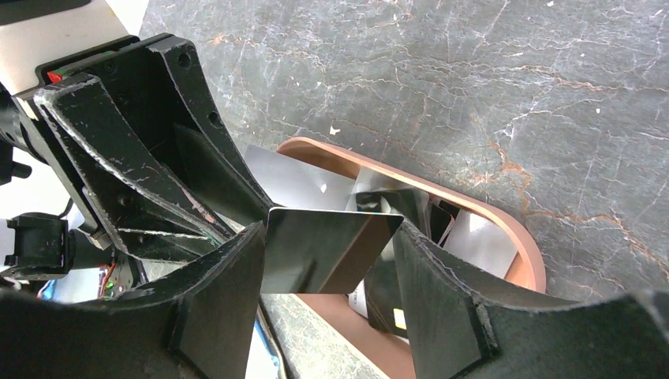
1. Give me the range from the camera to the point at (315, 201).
It's 25 cm away.
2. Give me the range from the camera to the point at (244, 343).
It's 11 cm away.
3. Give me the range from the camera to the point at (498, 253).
It's 18 cm away.
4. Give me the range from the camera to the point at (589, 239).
It's 16 cm away.
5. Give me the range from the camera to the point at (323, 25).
It's 29 cm away.
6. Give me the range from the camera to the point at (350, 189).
It's 24 cm away.
